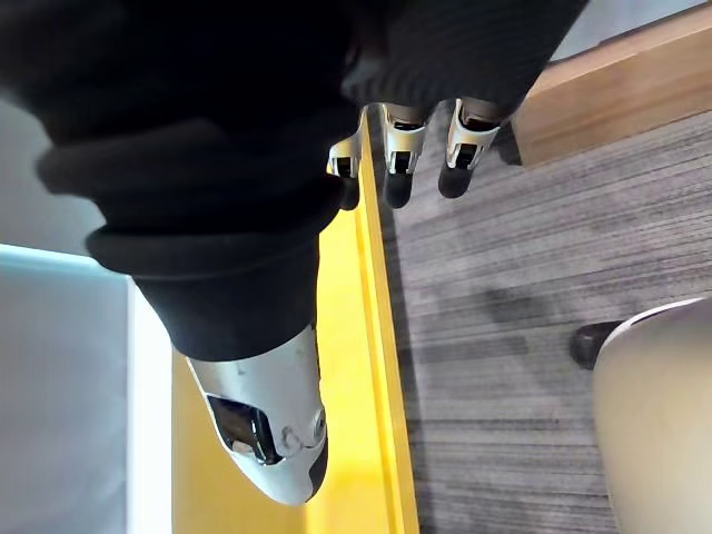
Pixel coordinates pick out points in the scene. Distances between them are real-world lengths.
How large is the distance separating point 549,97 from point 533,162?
15.9 cm

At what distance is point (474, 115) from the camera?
122mm

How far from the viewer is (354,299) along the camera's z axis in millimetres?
502

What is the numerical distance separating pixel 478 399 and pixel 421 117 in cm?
55.1

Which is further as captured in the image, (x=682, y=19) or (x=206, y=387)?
(x=682, y=19)

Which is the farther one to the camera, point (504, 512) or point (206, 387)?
point (504, 512)

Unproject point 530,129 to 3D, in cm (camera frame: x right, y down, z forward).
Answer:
(27.1, -22.0, 49.9)

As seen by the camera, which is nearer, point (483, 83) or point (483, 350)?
point (483, 83)

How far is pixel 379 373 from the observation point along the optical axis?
0.498m

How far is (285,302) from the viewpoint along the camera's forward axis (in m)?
0.066

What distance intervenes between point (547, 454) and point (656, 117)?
0.526m

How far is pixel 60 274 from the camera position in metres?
0.786

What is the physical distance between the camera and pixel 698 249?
0.461 meters

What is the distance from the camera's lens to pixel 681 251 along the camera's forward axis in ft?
1.544

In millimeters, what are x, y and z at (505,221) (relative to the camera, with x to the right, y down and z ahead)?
(280, -99, 594)

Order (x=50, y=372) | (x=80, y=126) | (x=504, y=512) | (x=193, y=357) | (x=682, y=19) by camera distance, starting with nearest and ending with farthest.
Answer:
(x=80, y=126) → (x=193, y=357) → (x=682, y=19) → (x=504, y=512) → (x=50, y=372)

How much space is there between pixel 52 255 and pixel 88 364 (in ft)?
0.885

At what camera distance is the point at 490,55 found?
0.208ft

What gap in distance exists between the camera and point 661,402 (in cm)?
12.4

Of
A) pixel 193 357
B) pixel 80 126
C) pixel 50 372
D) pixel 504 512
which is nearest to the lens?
pixel 80 126

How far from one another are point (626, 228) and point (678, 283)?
101 millimetres

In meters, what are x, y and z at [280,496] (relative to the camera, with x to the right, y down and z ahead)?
(-0.018, 0.059, 0.089)

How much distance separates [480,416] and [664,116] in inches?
21.02
